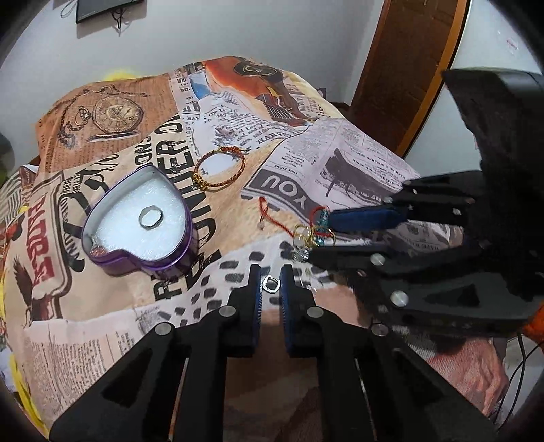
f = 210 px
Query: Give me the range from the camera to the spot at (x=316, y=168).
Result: 20.4 cm
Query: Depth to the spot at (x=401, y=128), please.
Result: 147.2 cm
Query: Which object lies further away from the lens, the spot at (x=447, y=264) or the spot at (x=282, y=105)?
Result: The spot at (x=282, y=105)
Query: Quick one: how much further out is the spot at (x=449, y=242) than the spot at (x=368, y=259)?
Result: 6.1 cm
